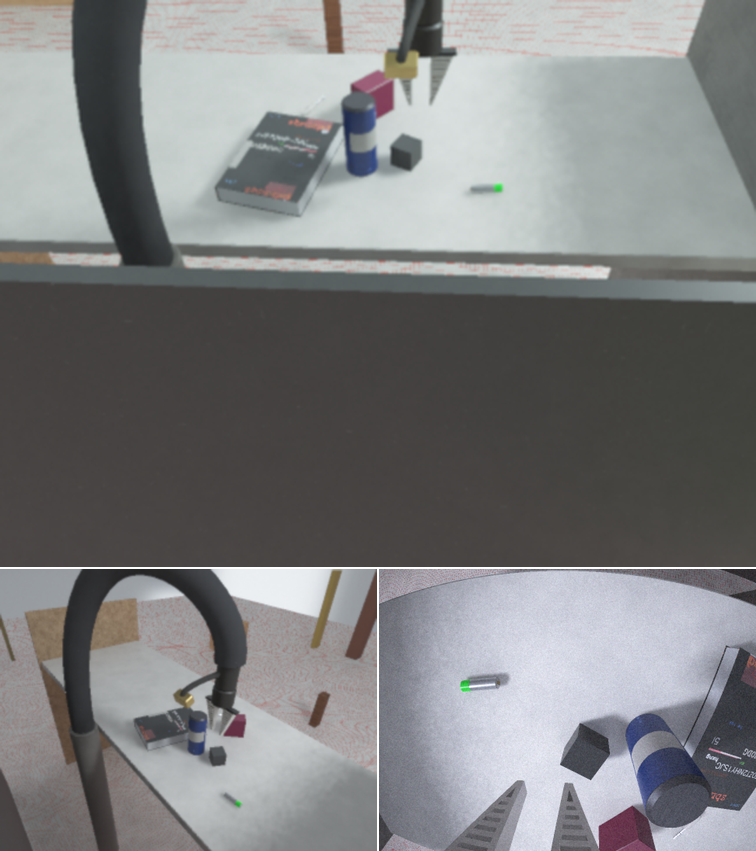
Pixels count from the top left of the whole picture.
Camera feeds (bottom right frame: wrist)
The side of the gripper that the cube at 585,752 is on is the right.
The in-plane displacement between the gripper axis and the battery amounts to 10.4 cm left and 3.2 cm up.
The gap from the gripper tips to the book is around 23.7 cm.
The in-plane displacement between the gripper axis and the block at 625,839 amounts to 6.8 cm right and 16.4 cm down.
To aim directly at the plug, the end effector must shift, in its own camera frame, down.
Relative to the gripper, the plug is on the right.
